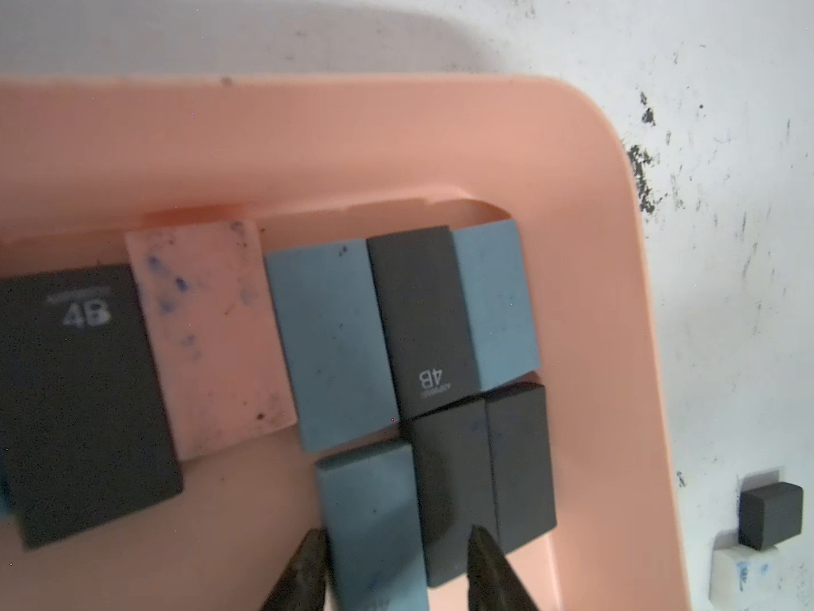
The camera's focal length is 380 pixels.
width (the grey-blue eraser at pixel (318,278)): 24 mm
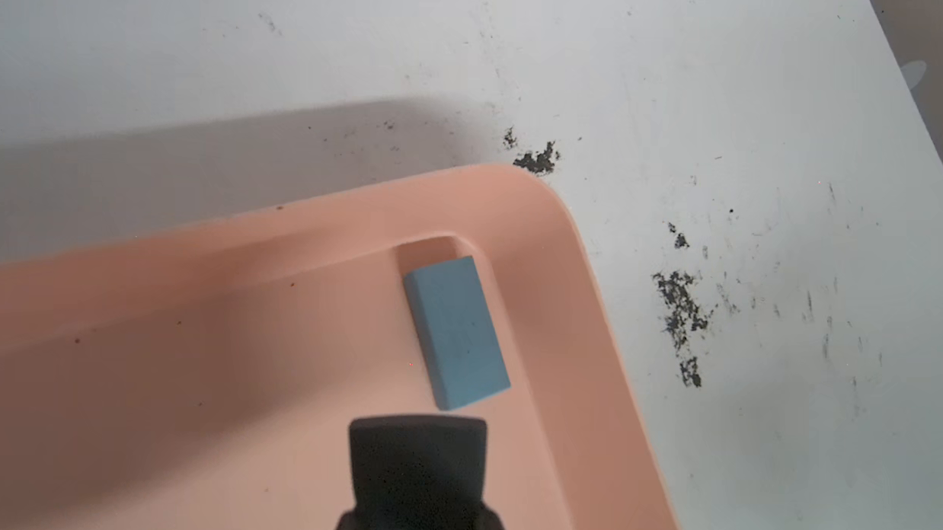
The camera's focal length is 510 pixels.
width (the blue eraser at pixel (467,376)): 26 mm
